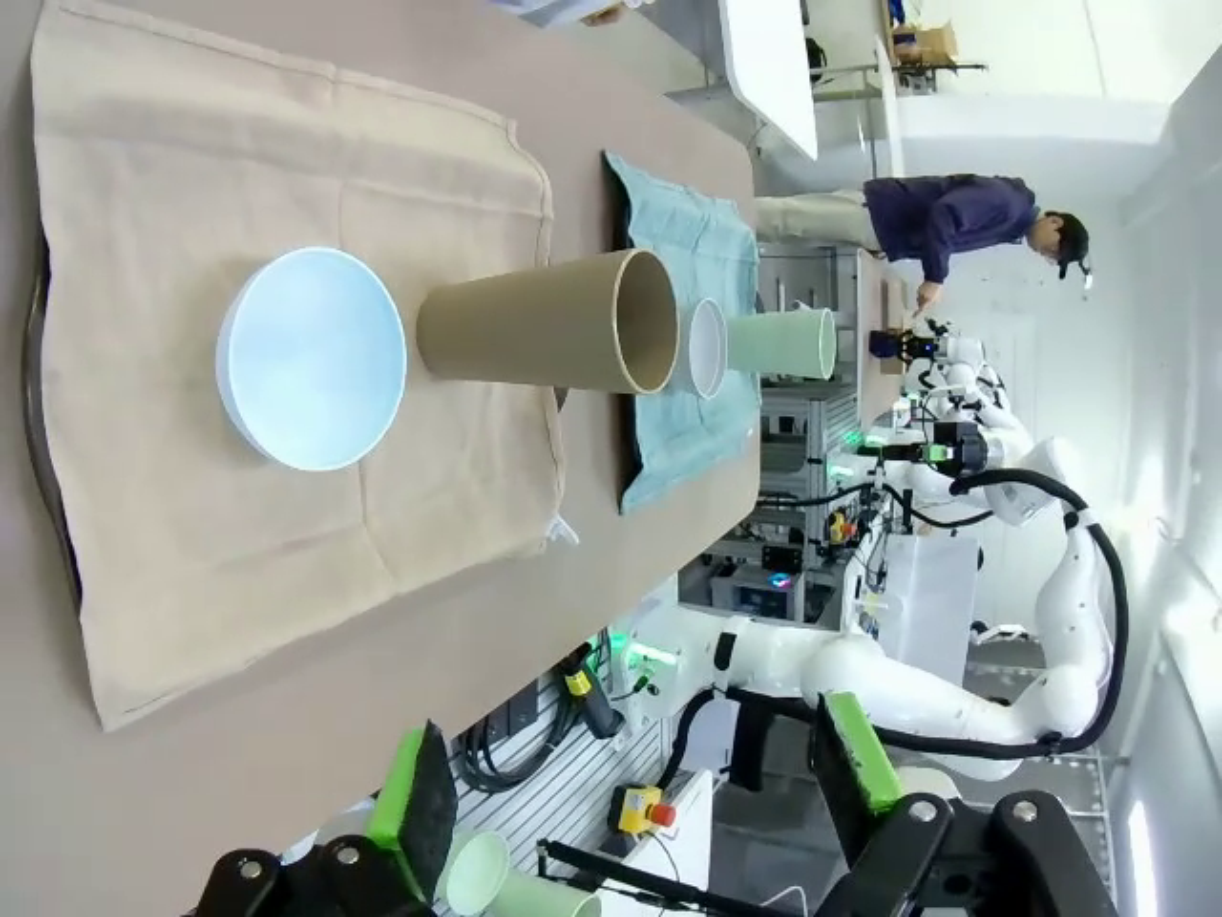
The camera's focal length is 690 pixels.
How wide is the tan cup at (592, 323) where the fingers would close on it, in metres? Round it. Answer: 0.07 metres
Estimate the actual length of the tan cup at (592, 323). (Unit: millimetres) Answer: 172 millimetres
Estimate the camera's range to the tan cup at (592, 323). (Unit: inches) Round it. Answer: 15 inches
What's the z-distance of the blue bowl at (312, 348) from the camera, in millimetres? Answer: 352 millimetres
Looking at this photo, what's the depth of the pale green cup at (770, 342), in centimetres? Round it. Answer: 82 centimetres
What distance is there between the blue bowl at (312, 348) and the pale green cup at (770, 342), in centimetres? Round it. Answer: 60 centimetres
